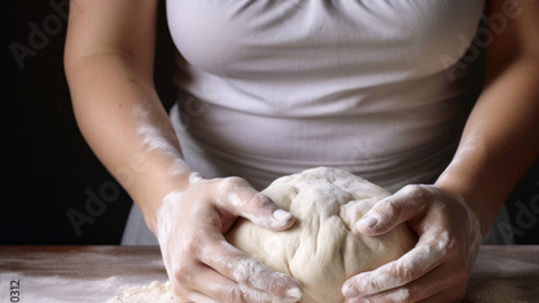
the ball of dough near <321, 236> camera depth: 107.0 centimetres
